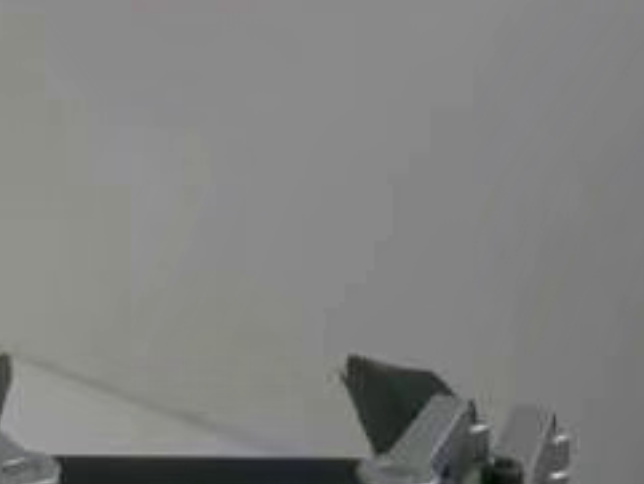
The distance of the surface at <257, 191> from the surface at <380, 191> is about 2.9 in.
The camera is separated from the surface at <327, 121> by 21.1 in.
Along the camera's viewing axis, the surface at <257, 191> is 21.5 in out.
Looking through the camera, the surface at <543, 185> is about 21.0 in away.
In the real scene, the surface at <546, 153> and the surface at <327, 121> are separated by 4.8 in, point to point.
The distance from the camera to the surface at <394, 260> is 21.6 in.
